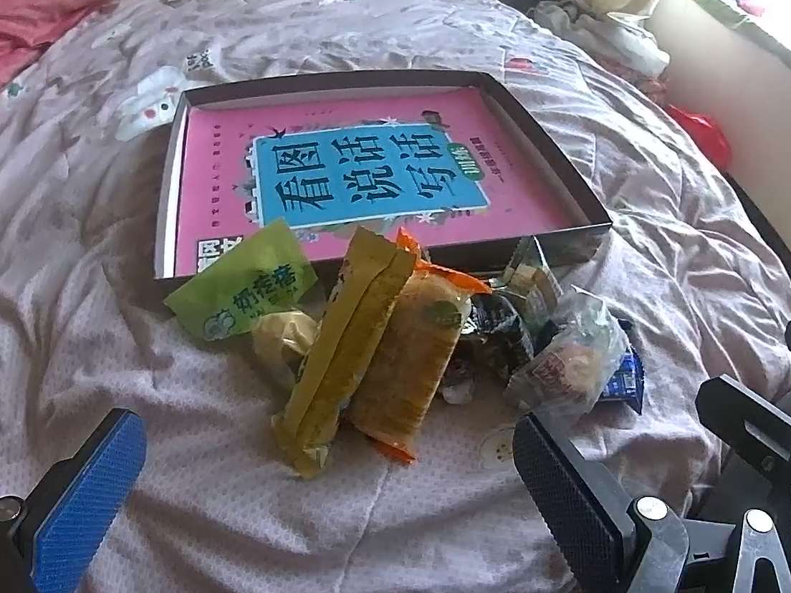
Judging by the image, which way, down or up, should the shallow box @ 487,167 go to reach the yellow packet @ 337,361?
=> Down.
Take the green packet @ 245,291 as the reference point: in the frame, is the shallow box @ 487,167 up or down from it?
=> Up.
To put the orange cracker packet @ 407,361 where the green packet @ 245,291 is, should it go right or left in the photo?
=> Left.
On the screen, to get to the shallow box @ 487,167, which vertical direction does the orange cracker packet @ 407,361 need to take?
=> Up.
